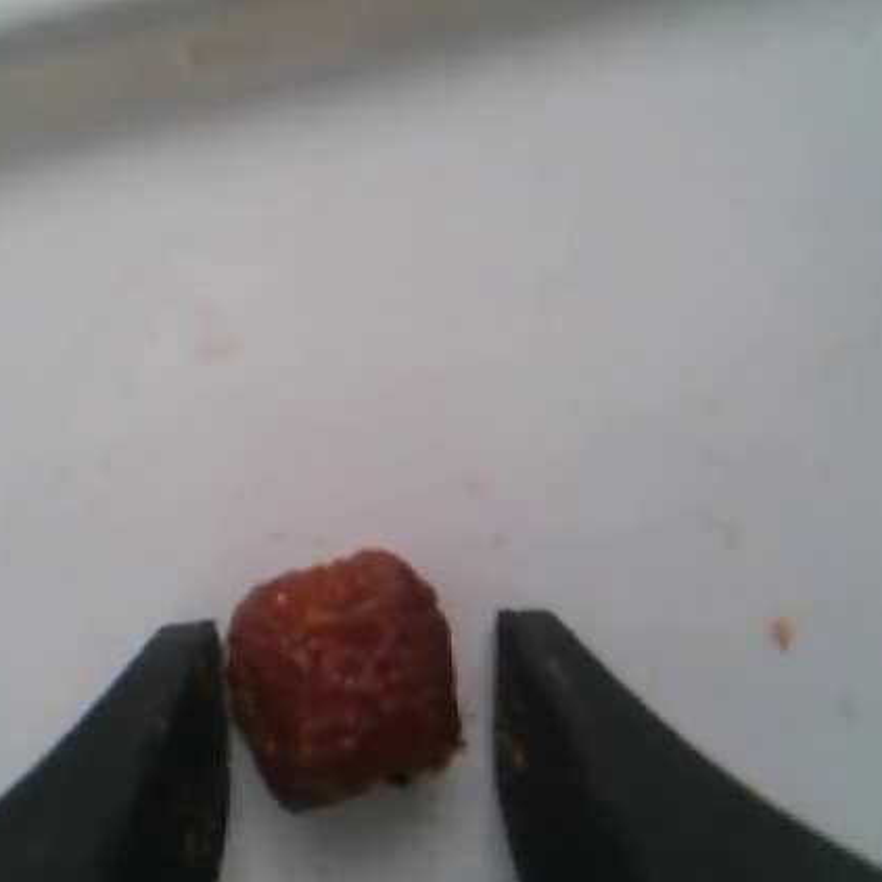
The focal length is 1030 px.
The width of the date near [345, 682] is 0.023 m.
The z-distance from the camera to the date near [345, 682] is 0.096 m.
